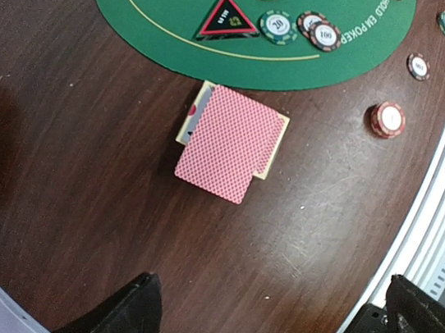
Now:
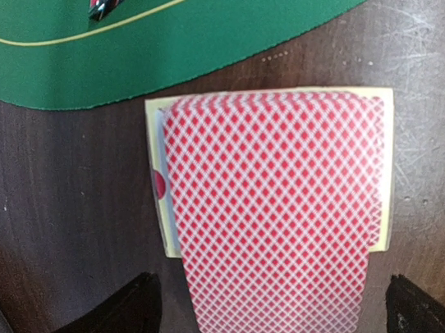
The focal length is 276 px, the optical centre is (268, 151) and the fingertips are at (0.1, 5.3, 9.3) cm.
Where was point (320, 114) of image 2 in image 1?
[262, 112]
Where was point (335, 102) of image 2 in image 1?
[269, 112]
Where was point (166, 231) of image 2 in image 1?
[183, 129]
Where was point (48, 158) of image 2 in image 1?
[130, 77]
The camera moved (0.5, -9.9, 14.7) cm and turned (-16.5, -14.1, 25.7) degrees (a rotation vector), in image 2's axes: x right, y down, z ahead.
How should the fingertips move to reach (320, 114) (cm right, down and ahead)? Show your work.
Match in image 1: (262, 112)
Lens distortion: small
Without the rotation = (262, 112) rotated by (16.5, 14.1, -25.7) degrees = (294, 17)
Shift in y = 17 - 114 = -97 px
Pixels from centre = 17 - 151 = -134 px
Depth = (focal length * move down - pixels from centre * move ahead) / shift = (276 * (-9.9) - (-134) * 14.7) / (-97) = (-2732.4 - (-1969.8)) / (-97) = -762.6 / (-97) = 7.9 cm
Right of the camera = (x - centre x) * depth / focal length = (320 - 268) * 7.9 / 276 = 1.5 cm
Down from the camera = (y - centre y) * depth / focal length = (114 - 151) * 7.9 / 276 = -1.1 cm
From the fingertips = (right, down, depth) - fingertips = (1.5, -1.1, 7.9) - (0.1, 5.3, 9.3) = (1.4, -6.4, -1.4) cm
Between the fingers? no
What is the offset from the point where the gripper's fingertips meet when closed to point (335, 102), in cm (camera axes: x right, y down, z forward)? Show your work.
Match in image 1: (269, 112)
Lens distortion: small
Without the rotation = (269, 112) rotated by (16.5, 14.1, -25.7) degrees = (301, 13)
Shift in y = 13 - 102 = -89 px
Pixels from centre = 13 - 151 = -138 px
Depth = (focal length * move down - pixels from centre * move ahead) / shift = (276 * (-9.9) - (-138) * 14.7) / (-89) = (-2732.4 - (-2028.6)) / (-89) = -703.8 / (-89) = 7.9 cm
Right of the camera = (x - centre x) * depth / focal length = (335 - 268) * 7.9 / 276 = 1.9 cm
Down from the camera = (y - centre y) * depth / focal length = (102 - 151) * 7.9 / 276 = -1.4 cm
From the fingertips = (right, down, depth) - fingertips = (1.9, -1.4, 7.9) - (0.1, 5.3, 9.3) = (1.8, -6.7, -1.4) cm
Between the fingers? no
